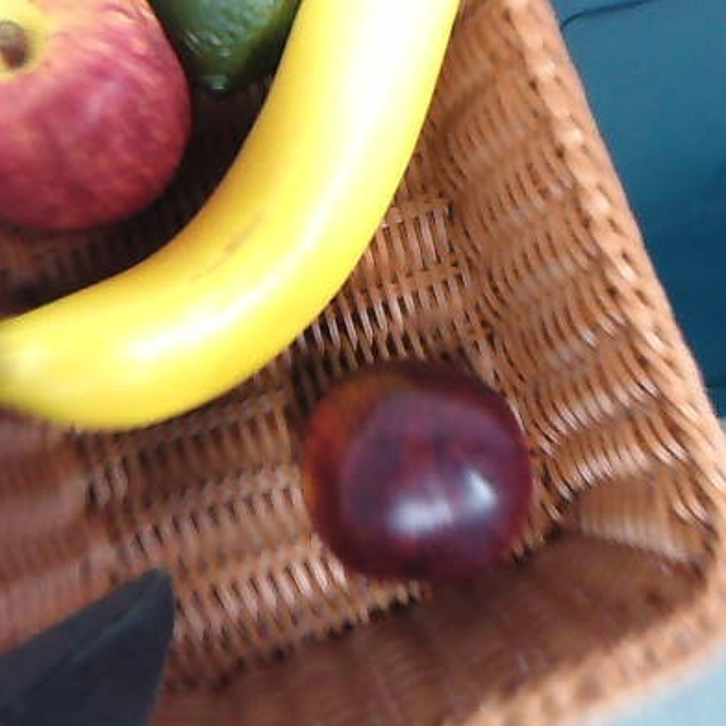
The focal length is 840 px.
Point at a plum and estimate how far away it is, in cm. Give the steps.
Location: (413, 471)
Edges: (302, 470), (532, 470)
Span in the image = 532 − 302 = 230 px
Physical span ≈ 5.9 cm
Depth = focal length × physical span ÷ span in the image = 840 × 5.9 ÷ 230 = 21.5 cm
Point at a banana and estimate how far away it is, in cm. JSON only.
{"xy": [230, 258], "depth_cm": 22.1}
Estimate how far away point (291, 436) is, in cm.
25.7
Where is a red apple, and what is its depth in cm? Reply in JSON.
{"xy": [28, 80], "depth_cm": 19.7}
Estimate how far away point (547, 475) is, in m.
0.270
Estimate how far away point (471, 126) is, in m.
0.261
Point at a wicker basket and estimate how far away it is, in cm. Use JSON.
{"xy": [639, 386], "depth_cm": 23.2}
